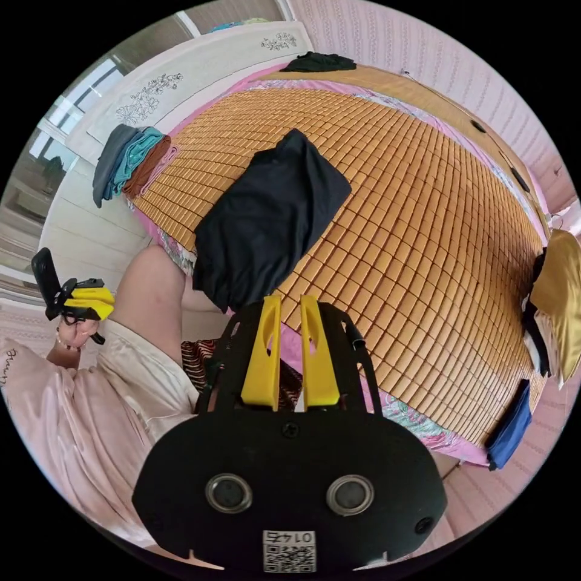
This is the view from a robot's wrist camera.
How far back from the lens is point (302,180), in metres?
Around 0.200 metres.
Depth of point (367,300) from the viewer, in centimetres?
Around 21.4 centimetres.
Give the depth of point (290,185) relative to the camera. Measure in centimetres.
Around 20.4 centimetres.
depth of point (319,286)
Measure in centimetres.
Around 22.8 centimetres.
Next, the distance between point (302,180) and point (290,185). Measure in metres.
Around 0.018 metres.
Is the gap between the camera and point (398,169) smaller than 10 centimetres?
No.
